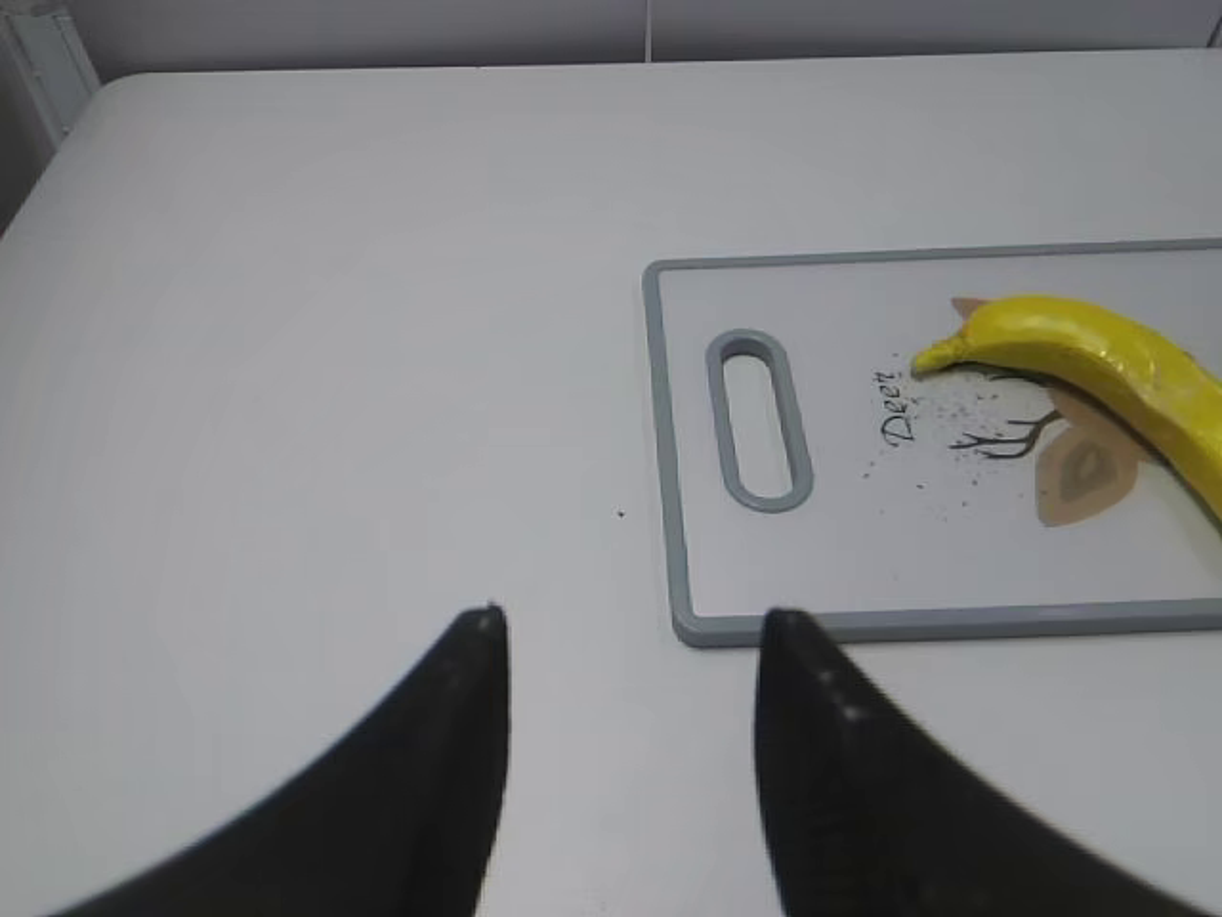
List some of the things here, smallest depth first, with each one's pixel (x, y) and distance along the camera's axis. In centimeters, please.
white cutting board: [965, 503], 40.3 cm
yellow banana: [1163, 394], 40.5 cm

